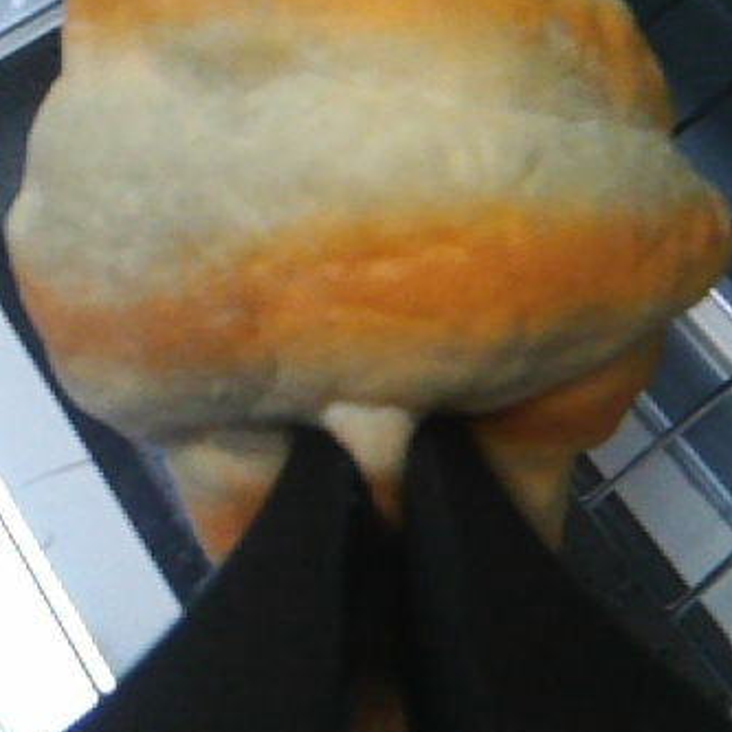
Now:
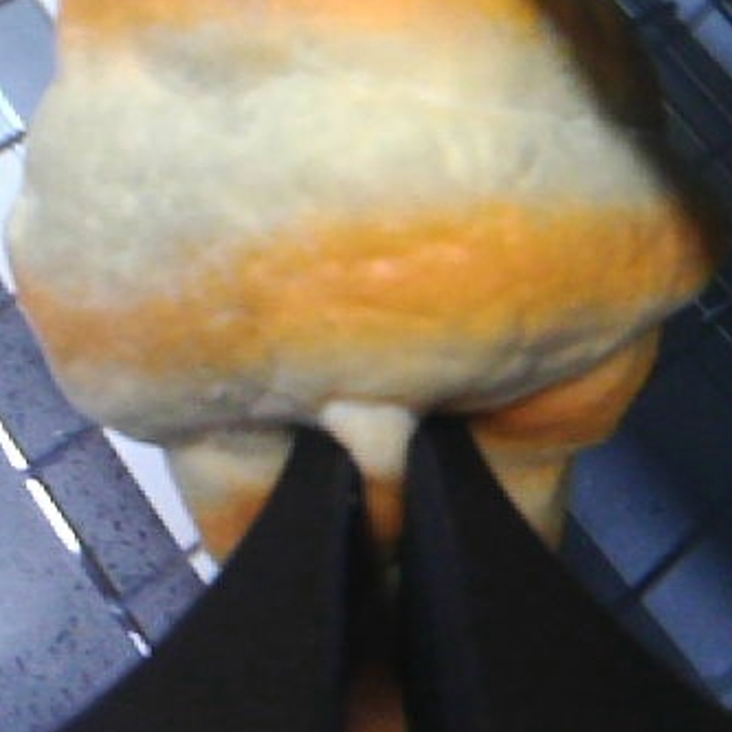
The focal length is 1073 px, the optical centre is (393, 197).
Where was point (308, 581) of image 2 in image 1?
on the gripper
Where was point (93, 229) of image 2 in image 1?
moved
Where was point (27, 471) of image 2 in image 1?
hidden
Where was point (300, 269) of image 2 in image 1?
moved
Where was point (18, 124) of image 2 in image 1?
hidden
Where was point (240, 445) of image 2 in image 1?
moved
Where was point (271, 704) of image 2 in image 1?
on the gripper
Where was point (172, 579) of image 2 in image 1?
hidden
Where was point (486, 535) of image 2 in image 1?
on the gripper
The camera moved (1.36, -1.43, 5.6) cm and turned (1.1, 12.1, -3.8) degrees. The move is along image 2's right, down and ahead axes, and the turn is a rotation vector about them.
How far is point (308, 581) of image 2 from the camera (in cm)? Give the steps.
Same point in image 1: it moves with the camera, so can't triangulate
Depth by eye ≈ 8.0 cm
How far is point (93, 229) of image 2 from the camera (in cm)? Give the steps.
Same point in image 1: it moved, so can't triangulate
Depth by eye ≈ 10.9 cm
